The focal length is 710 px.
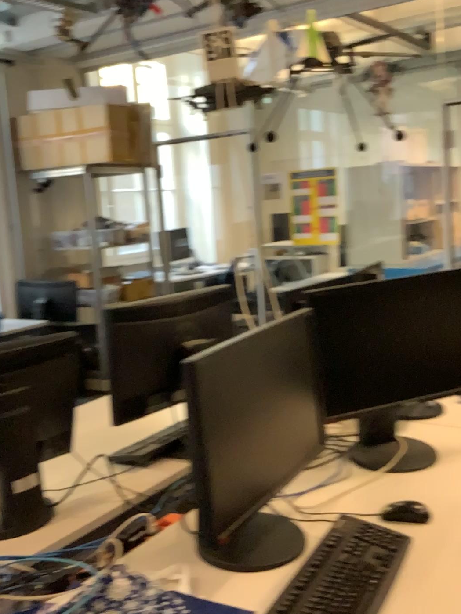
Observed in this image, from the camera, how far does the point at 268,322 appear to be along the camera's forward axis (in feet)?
5.25

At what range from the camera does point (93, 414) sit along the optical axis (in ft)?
7.11

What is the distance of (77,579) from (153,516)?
361mm

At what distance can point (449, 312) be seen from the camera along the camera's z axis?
2.05 metres

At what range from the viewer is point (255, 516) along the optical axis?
1.68 metres

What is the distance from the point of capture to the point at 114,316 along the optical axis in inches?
81.4

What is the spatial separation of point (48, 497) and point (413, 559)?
97 centimetres

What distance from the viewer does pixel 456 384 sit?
2.09 meters

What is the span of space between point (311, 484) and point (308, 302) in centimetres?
48

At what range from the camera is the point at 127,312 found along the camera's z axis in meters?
2.09

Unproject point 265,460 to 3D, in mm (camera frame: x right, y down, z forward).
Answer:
(75, 333, 1551)

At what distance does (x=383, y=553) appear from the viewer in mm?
1491

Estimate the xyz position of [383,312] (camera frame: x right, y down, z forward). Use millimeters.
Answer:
(423, 15, 1968)

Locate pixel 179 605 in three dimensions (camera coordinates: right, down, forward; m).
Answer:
(-0.10, 0.56, 1.35)

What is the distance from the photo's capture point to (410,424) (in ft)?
7.57

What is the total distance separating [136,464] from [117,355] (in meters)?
0.33
